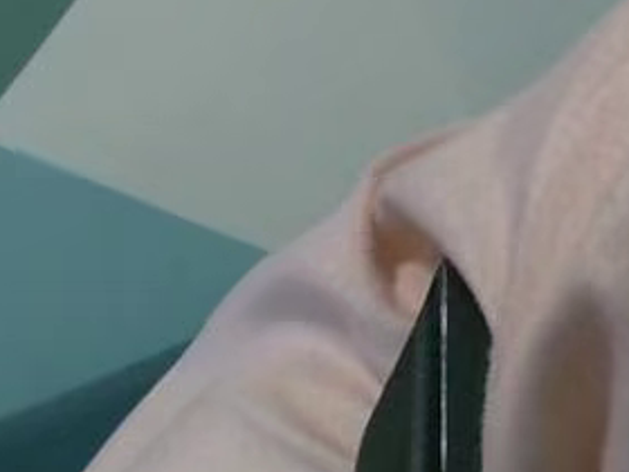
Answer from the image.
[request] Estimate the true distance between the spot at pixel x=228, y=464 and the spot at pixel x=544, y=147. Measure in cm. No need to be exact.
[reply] approximately 7 centimetres
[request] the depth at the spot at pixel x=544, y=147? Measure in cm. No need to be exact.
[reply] approximately 7 centimetres
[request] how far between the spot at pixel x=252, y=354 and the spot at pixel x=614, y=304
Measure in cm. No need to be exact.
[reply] approximately 8 centimetres
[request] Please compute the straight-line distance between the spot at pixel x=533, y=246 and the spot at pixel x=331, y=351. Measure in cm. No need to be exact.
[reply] approximately 6 centimetres
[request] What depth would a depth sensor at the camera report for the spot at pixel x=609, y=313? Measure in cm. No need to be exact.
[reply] approximately 6 centimetres
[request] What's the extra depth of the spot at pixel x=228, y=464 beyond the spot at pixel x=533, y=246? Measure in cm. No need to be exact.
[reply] approximately 5 centimetres
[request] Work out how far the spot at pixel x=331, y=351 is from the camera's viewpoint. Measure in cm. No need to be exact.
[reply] approximately 13 centimetres
